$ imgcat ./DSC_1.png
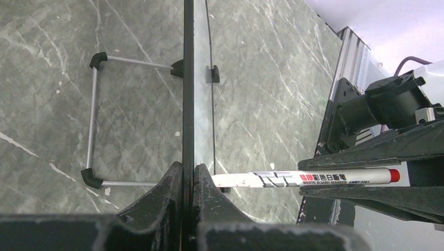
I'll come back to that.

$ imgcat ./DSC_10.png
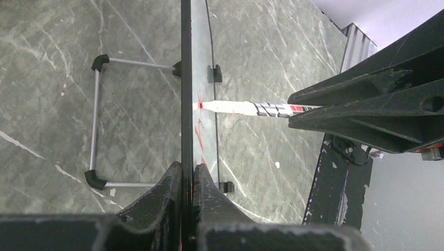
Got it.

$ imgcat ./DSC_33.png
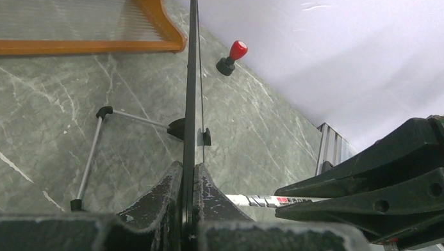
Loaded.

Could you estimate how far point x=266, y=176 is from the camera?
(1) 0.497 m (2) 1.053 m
(1) 0.497 m
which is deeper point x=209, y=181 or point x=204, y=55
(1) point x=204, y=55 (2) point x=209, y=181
(1) point x=204, y=55
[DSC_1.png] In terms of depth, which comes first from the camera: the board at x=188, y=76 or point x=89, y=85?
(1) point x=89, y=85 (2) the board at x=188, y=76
(2) the board at x=188, y=76
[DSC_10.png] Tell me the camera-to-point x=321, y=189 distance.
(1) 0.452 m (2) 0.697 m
(1) 0.452 m
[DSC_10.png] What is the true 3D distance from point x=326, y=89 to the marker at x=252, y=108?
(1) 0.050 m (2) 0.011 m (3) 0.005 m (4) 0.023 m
(1) 0.050 m
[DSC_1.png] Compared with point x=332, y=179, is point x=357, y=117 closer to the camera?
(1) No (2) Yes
(1) No
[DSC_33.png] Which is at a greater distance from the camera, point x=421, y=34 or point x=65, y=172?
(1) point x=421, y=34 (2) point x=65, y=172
(1) point x=421, y=34
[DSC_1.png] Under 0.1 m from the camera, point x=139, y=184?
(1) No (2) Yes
(1) No
